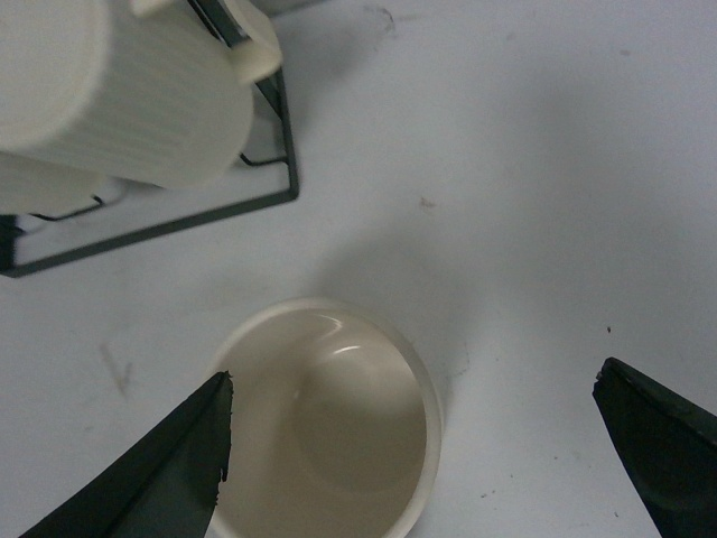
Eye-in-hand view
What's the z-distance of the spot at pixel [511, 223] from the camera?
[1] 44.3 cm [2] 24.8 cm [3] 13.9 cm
2
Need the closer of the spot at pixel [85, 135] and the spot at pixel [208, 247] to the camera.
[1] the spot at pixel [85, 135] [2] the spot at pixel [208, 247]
1
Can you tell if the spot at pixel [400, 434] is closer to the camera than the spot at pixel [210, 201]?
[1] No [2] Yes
2
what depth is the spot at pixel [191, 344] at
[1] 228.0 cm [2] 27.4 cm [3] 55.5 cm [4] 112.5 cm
2
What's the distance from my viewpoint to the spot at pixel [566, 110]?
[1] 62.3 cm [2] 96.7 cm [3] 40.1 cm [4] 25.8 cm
4
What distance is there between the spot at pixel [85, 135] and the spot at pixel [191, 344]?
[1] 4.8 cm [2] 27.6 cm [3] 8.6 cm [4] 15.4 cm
4
